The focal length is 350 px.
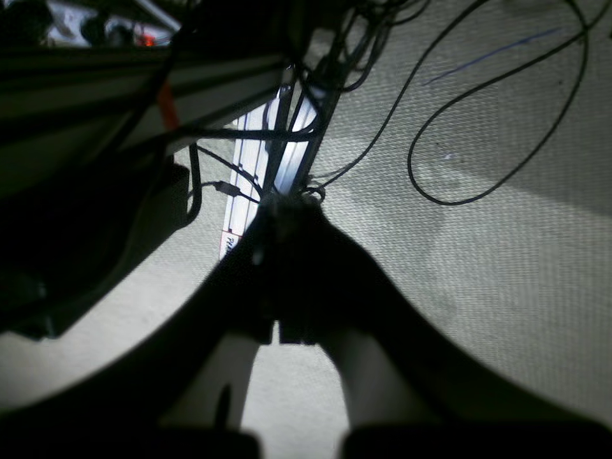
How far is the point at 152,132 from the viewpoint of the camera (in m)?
0.195

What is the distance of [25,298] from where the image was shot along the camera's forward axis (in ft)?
0.445

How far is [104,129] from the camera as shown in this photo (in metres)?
0.165

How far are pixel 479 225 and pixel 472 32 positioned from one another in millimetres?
285

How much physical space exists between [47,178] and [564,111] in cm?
58.8

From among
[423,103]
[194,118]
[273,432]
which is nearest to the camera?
[194,118]

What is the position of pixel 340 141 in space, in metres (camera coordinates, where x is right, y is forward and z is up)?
(0.054, 0.562, 0.140)

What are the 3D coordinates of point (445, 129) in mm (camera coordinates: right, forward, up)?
(205, 522, 148)

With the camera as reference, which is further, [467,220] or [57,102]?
[467,220]

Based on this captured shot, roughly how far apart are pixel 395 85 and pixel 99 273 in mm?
474

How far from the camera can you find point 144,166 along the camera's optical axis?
19.0cm

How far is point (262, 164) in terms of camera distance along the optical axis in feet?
1.726

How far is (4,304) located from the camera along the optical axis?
13.6cm

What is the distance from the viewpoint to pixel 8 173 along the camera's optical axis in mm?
128

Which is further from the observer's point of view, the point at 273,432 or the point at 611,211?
the point at 273,432

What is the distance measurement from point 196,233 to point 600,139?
0.665 m

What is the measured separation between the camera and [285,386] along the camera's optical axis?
0.831 metres
